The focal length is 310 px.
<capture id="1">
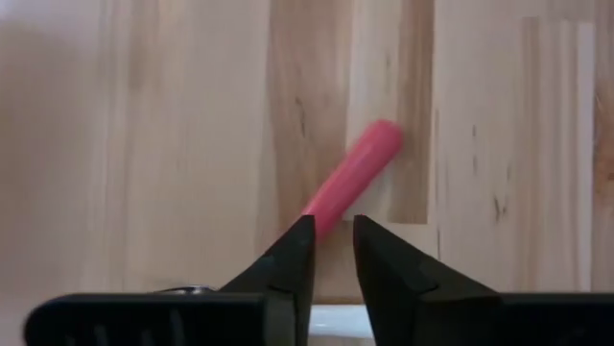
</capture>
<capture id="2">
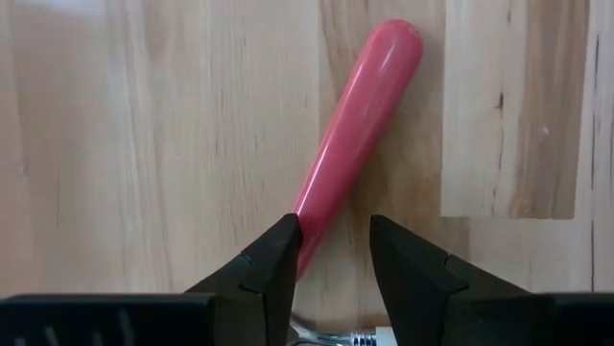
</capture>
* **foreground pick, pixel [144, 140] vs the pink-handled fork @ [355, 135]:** The pink-handled fork @ [355, 135]
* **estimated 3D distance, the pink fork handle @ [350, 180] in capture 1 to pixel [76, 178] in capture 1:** 0.14 meters
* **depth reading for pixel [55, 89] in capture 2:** 0.13 meters
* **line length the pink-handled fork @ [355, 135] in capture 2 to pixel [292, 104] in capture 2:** 0.03 meters
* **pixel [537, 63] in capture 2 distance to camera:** 0.10 meters
